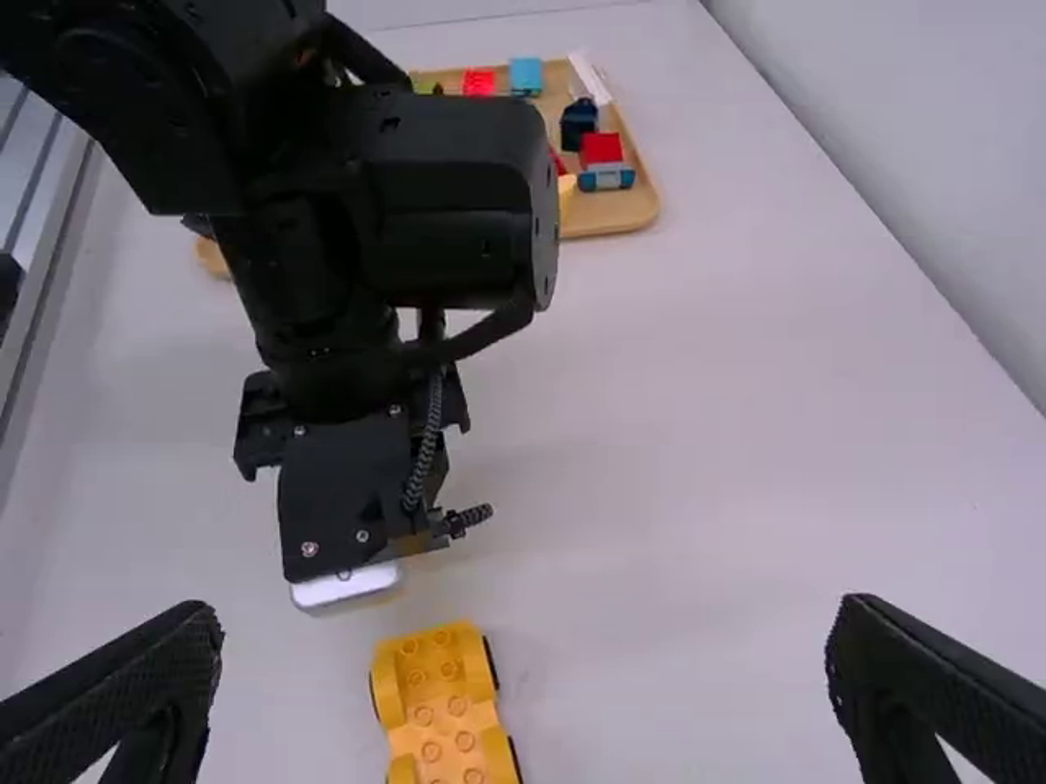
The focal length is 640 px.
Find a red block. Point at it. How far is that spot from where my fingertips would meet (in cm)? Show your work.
Where the fingertips would meet: at (529, 634), depth ~ 9.5 cm
Red block: at (600, 147), depth ~ 55.4 cm
Forward = object depth - fingertip depth = 55.4 - 9.5 = 45.9 cm
Right of the fingertips ~ 6.5 cm
Down from the fingertips ~ -25.3 cm
Straight-line distance = sqrt(forward**2 + right**2 + down**2) = sqrt(45.9**2 + 6.5**2 + (-25.3)**2) = 52.8 cm
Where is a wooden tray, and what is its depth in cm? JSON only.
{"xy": [597, 213], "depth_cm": 54.2}
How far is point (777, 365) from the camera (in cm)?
45.2
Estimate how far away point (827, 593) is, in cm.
35.7
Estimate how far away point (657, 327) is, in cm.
47.1
